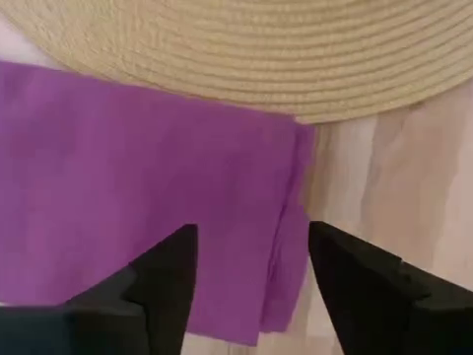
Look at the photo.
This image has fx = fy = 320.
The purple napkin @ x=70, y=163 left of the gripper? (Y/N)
Y
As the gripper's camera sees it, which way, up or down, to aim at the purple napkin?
Up
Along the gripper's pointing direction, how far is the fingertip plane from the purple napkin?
4.6 cm
